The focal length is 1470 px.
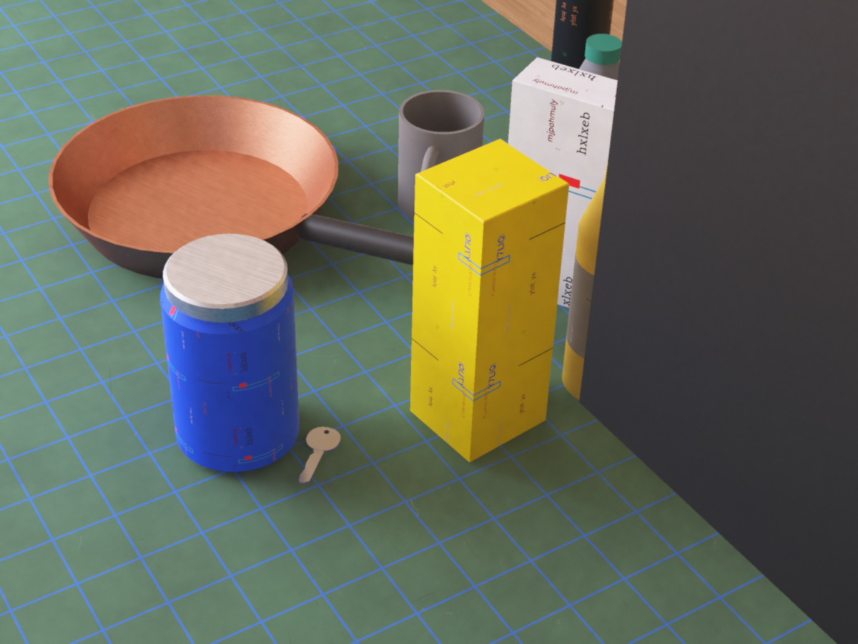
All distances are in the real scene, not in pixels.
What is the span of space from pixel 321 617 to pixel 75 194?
1.612 ft

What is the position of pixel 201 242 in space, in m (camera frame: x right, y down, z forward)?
(-0.150, -0.052, 0.975)

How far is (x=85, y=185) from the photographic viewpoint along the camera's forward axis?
4.135 ft

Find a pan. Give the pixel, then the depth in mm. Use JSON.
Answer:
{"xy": [204, 182], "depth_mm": 1289}

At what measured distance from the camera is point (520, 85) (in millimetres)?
1073

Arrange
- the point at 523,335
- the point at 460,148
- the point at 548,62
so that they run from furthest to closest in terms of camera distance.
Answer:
the point at 460,148 → the point at 548,62 → the point at 523,335

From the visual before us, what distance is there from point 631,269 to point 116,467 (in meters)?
0.42

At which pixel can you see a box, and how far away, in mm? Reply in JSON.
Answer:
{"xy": [485, 295], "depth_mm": 941}

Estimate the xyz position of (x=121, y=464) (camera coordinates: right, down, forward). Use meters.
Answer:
(-0.213, 0.099, 1.020)

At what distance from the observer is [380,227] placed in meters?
1.25

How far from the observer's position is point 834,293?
26.16 inches

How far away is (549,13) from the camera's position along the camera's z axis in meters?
3.07

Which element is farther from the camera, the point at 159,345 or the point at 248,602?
the point at 159,345

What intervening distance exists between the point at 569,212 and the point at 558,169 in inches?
1.46

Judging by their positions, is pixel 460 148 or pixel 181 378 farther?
pixel 460 148

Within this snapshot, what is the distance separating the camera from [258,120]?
1318 millimetres

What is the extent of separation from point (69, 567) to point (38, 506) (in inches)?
2.45

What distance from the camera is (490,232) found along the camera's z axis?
911 millimetres

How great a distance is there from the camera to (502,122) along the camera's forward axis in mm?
1386
